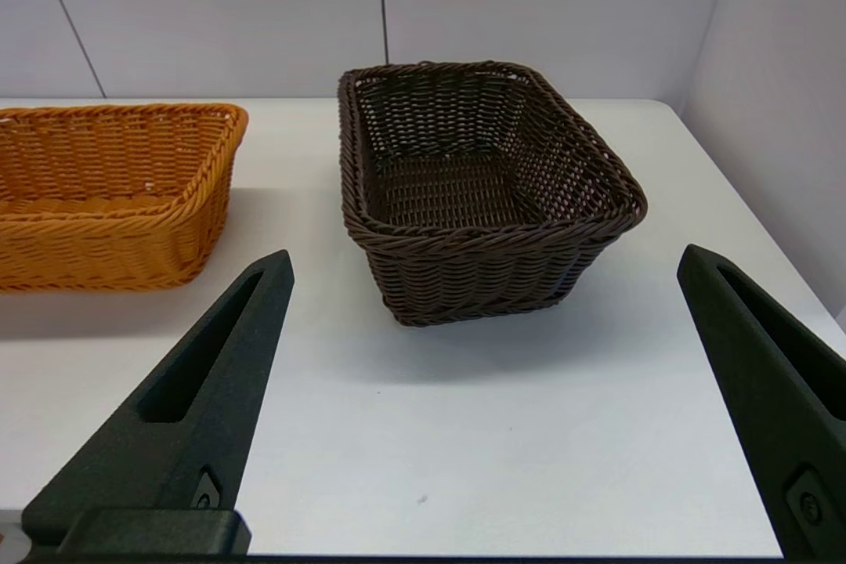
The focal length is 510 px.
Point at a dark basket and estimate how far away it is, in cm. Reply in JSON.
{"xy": [494, 194], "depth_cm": 48.5}
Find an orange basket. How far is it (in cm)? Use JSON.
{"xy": [83, 189], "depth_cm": 48.7}
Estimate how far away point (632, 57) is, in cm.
63.3
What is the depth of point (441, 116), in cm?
51.7
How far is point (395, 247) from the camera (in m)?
0.284
